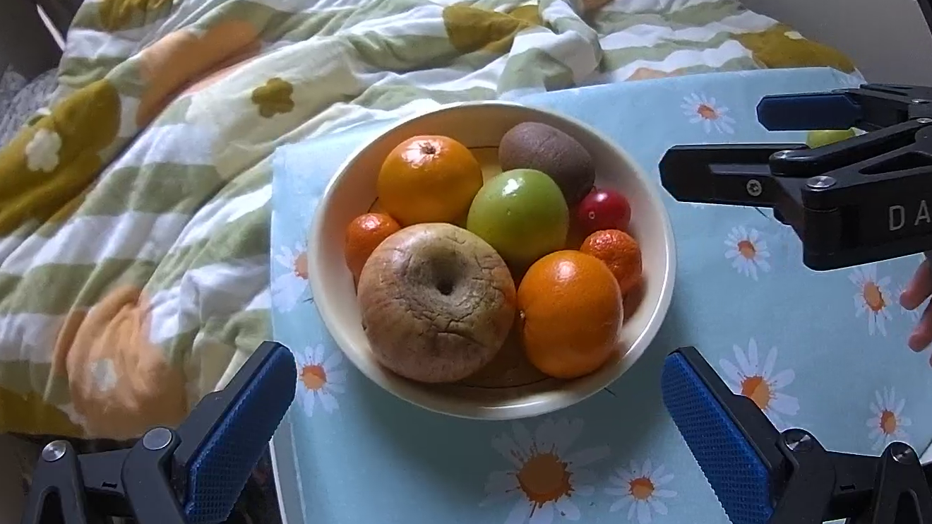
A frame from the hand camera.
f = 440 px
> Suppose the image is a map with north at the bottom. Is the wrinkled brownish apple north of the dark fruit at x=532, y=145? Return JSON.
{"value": "yes"}
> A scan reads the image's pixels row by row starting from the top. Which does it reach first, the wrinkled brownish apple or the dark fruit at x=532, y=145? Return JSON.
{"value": "the dark fruit"}
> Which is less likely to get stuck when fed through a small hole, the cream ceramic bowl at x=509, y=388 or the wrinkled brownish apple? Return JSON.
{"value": "the wrinkled brownish apple"}
